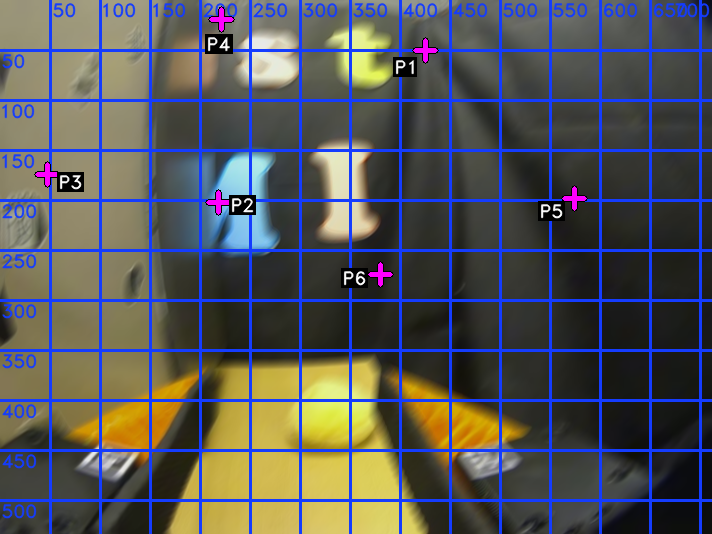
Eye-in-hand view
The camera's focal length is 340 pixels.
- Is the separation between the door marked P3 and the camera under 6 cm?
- Nope.
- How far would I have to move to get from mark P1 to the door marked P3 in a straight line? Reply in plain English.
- About 110.5 cm, straight-line.
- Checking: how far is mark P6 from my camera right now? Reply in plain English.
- Around 90.9 cm.
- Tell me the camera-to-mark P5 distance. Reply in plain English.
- 61.7 cm or so.
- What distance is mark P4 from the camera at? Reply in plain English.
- That's 69.7 cm.
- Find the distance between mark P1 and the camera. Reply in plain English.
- About 83.4 cm.
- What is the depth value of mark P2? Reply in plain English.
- The depth is 76.6 cm.
